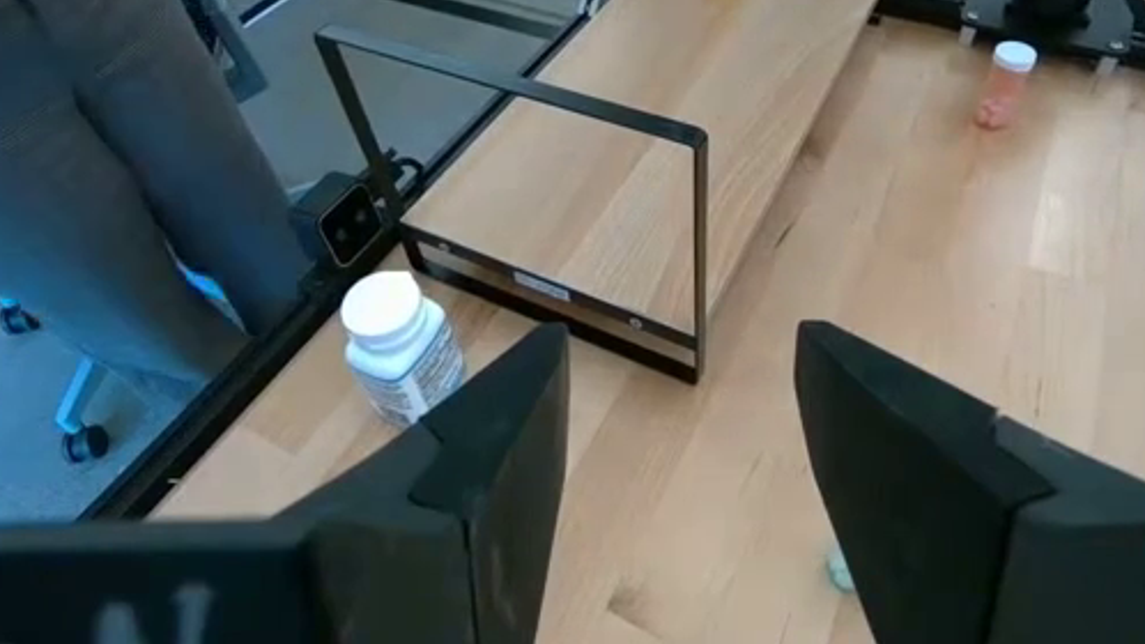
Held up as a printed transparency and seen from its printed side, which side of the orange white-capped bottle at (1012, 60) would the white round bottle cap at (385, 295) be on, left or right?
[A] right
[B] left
B
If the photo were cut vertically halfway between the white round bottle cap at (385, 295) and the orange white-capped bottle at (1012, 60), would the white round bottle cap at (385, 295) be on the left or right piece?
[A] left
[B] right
A
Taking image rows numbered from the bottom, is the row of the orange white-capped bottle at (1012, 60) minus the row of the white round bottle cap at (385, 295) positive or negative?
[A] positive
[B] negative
A
